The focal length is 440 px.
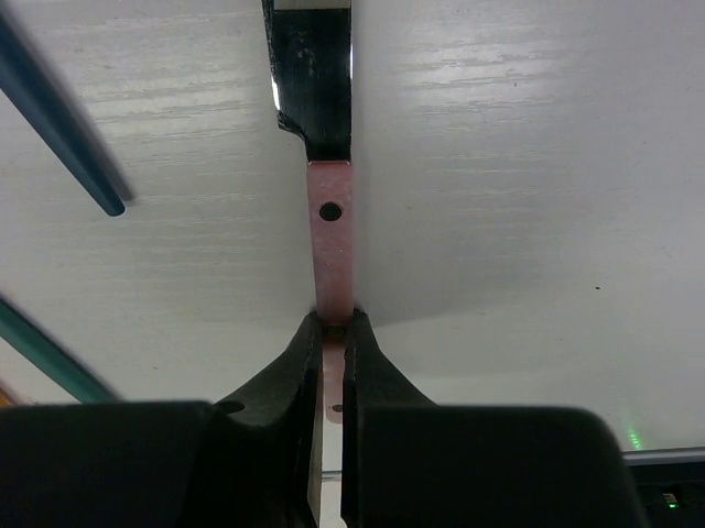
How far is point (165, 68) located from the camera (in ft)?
0.31

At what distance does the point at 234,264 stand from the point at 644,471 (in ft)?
0.82

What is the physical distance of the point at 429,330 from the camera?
0.15 meters

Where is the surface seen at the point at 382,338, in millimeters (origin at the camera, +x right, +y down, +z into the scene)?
(10, 25, 154)

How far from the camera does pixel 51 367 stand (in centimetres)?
15.2

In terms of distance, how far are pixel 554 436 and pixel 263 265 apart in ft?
0.35

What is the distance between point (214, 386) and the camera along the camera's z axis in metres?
0.17

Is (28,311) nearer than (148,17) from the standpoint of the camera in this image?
No

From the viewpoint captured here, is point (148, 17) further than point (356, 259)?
No

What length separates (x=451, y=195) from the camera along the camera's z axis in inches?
4.61

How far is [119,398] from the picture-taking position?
6.77 inches

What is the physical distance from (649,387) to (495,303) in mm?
91

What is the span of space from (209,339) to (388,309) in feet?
0.20

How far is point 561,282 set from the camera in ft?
0.46

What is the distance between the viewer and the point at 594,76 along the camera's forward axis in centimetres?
9.8

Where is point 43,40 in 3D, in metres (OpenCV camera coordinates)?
(-0.065, -0.048, 0.090)

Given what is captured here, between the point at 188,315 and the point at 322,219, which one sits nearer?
the point at 322,219

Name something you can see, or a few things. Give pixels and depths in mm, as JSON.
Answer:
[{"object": "teal knife", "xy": [44, 343], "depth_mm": 148}, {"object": "table", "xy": [529, 165], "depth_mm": 112}, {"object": "flat pink-and-black utensil", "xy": [331, 237], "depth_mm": 114}, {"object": "dark blue knife", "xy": [61, 127], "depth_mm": 99}]
